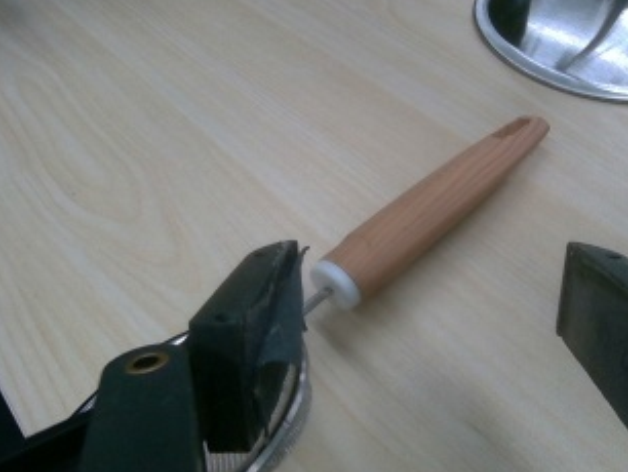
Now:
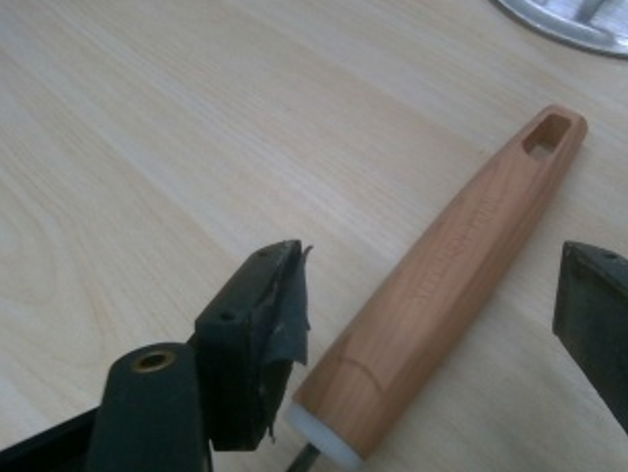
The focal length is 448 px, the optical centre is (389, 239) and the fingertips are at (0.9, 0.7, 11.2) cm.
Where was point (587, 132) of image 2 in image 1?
[548, 135]
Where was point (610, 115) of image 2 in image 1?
[570, 132]
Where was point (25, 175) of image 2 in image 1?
[116, 132]
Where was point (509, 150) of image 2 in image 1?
[486, 142]
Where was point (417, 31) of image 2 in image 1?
[431, 63]
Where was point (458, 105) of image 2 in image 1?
[457, 115]
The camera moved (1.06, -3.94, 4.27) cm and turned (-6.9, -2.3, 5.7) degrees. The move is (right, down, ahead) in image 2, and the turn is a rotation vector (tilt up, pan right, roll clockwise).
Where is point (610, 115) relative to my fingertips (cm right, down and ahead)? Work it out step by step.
Match in image 1: (570, 132)
Lens distortion: small
Corrected for the turn = (570, 132) rotated by (6.9, 2.3, -5.7) degrees = (584, 51)
Disparity in y = 51 - 115 = -64 px
Pixels from centre = 51 - 239 = -188 px
Depth = (focal length × move down - pixels from centre × move ahead) / disparity = (448 × (-3.94) - (-188) × 4.27) / (-64) = (-1765.12 - (-802.76)) / (-64) = -962.36 / (-64) = 15.0 cm
Right of the camera = (x - centre x) × depth / focal length = (610 - 389) × 15.0 / 448 = 7.4 cm
Down from the camera = (y - centre y) × depth / focal length = (115 - 239) × 15.0 / 448 = -4.2 cm
Offset = (right, down, depth) - fingertips = (7.4, -4.2, 15.0) - (0.9, 0.7, 11.2) = (6.5, -4.9, 3.8) cm
Is that point where the fingertips would close? no
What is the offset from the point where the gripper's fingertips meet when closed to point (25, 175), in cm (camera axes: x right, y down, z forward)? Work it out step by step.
Match in image 1: (116, 132)
Lens distortion: small
Corrected for the turn = (116, 132) rotated by (6.9, 2.3, -5.7) degrees = (120, 104)
Disparity in x = 120 - 25 = 95 px
Pixels from centre = 120 - 389 = -269 px
Depth = (focal length × move right - pixels from centre × move ahead) / disparity = (448 × 1.06 - (-269) × 4.27) / 95 = (474.88 - (-1148.63)) / 95 = 1623.51 / 95 = 17.1 cm
Right of the camera = (x - centre x) × depth / focal length = (25 - 389) × 17.1 / 448 = -13.9 cm
Down from the camera = (y - centre y) × depth / focal length = (175 - 239) × 17.1 / 448 = -2.4 cm
Offset = (right, down, depth) - fingertips = (-13.9, -2.4, 17.1) - (0.9, 0.7, 11.2) = (-14.8, -3.1, 5.9) cm
Is that point where the fingertips would close? no
